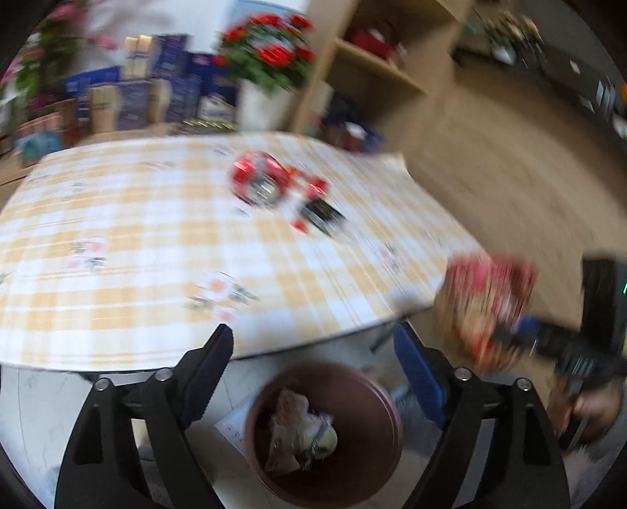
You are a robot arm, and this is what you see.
### How far does point (200,179) lie from the point of view of this shot (centimeters)? Digits only.
37.0

### Say the depth of point (425,250). (in centimeters) Digits only.
44.8

### Camera-to-point (157,101) range (centimeters)? Digits only.
53.7

### Point (350,308) and point (230,403): which of them is farther from the lens?
point (230,403)

### From point (157,101), how far is point (200,179) (centimeters)? Digits only.
51.7

### Which is closer to where the photo was taken from, point (384,186) or point (379,364)?
point (384,186)

### Straight-line distance, point (230,403) to point (379,364) (centimeters)? Digits only.
52.1

### Can you estimate how far point (384,186) is from point (350,308) (centimeters)? Digits only.
46.3

